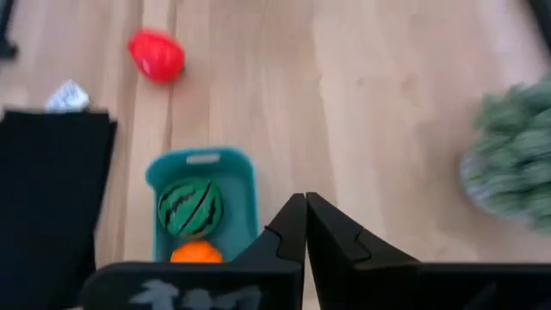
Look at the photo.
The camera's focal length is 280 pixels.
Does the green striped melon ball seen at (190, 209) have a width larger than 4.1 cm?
yes
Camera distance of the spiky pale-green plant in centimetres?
21.8 cm
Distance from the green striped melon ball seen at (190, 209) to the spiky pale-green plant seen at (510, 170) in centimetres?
26.5 cm
